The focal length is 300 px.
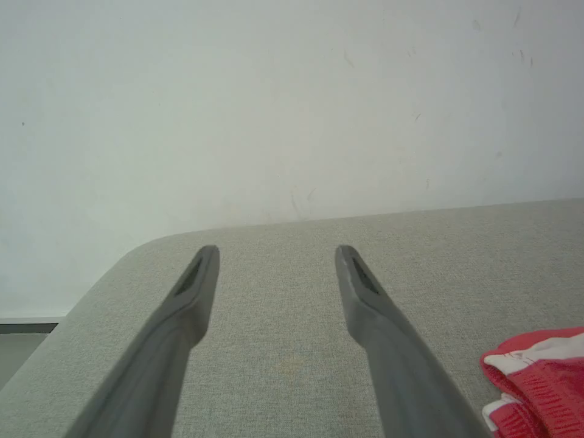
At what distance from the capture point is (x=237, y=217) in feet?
2.14

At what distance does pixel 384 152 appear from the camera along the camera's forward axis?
0.57 meters

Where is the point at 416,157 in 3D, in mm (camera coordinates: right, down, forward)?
(232, -115, 566)

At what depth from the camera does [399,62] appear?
1.631ft

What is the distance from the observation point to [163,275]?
0.39 metres

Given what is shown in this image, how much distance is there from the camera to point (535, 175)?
56.3 cm

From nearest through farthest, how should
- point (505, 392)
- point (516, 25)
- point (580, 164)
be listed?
point (505, 392) → point (516, 25) → point (580, 164)

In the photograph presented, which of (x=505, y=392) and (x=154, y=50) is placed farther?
(x=154, y=50)

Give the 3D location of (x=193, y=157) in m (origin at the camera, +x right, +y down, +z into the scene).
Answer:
(-0.197, -0.121, 0.598)

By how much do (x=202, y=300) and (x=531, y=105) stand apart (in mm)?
648

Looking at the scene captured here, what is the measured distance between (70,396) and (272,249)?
0.26 meters

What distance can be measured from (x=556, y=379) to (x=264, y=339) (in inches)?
7.95

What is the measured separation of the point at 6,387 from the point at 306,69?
0.58m

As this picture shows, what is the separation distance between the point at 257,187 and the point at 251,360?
0.42m

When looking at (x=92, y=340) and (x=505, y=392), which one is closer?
(x=505, y=392)

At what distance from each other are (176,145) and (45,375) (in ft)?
1.42

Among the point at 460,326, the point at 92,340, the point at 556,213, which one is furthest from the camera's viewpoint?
the point at 556,213

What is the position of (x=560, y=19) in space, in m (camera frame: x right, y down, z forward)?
(0.413, -0.308, 0.450)

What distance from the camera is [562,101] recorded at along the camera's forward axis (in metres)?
0.50

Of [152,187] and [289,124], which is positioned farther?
[152,187]

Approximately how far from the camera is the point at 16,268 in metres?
0.77

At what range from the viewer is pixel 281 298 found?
305 millimetres

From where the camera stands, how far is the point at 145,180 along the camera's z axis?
0.63 m
